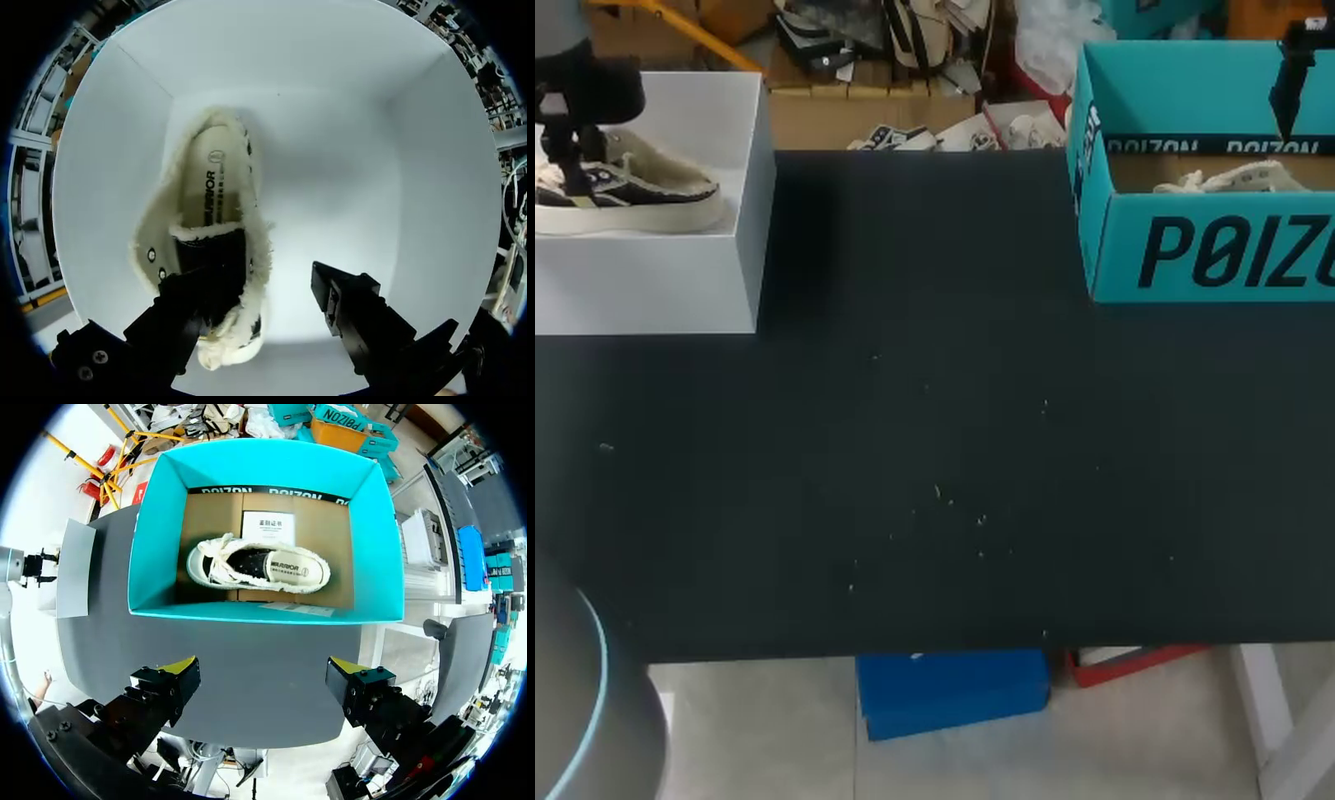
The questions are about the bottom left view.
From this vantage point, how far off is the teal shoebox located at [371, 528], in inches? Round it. 10 in
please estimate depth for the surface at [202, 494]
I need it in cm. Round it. 34 cm
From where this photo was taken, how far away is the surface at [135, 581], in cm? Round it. 20 cm
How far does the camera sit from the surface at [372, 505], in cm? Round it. 25 cm
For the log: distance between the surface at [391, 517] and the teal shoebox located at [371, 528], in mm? 61 mm
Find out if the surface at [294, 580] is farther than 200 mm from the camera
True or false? True
